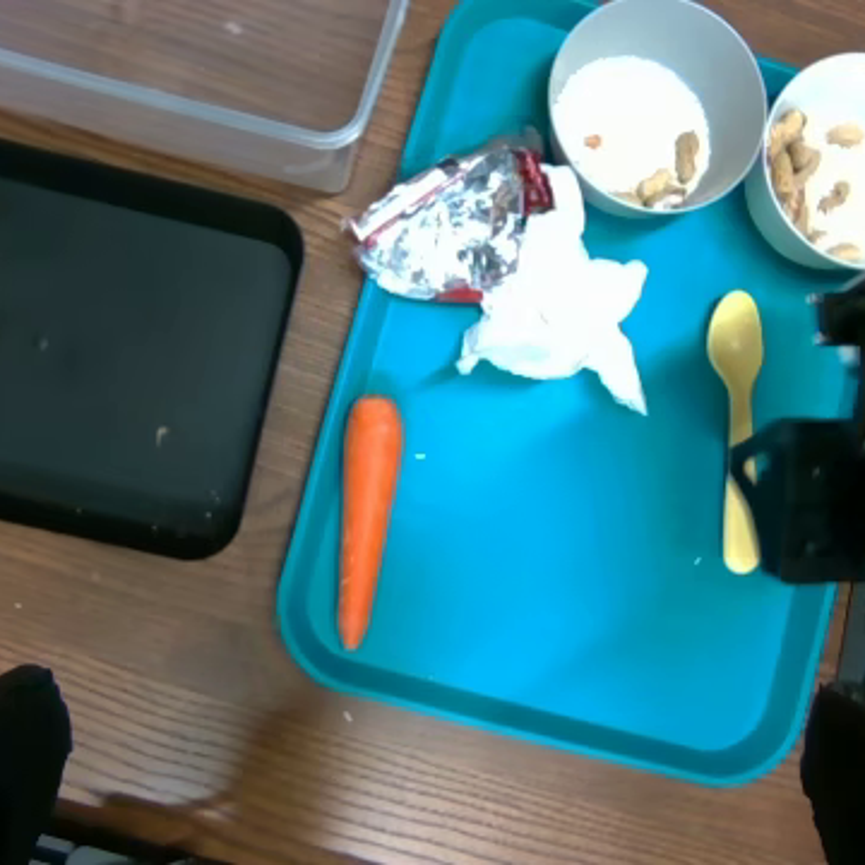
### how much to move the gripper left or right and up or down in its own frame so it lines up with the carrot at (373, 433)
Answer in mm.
You'd move 33 mm left and 107 mm down.

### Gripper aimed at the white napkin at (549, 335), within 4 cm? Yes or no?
No

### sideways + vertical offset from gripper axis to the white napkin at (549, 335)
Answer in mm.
Move 59 mm right and 63 mm down.

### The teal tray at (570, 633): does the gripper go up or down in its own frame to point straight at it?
You'd move down.

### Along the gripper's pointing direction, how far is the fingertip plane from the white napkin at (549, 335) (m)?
0.325 m more.

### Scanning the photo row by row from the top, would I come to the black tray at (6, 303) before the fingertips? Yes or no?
Yes.

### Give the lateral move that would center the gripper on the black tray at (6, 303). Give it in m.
For the black tray at (6, 303): 0.234 m left.

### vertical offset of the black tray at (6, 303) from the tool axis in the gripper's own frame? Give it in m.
It's 0.049 m down in the gripper's frame.

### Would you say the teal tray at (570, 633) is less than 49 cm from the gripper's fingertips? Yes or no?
Yes

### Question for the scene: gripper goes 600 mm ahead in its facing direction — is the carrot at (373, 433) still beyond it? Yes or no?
No

